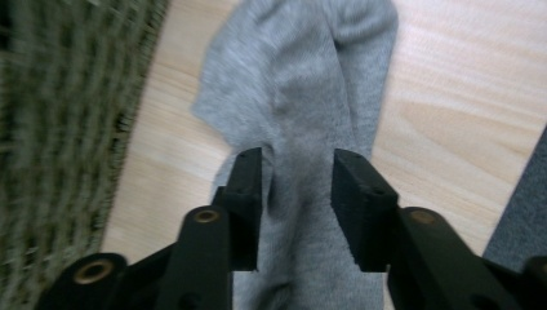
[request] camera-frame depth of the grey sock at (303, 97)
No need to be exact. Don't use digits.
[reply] four inches
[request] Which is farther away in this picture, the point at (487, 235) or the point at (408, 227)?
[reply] the point at (487, 235)
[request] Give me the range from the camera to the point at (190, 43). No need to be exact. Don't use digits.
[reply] five inches
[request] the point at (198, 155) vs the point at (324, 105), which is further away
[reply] the point at (198, 155)
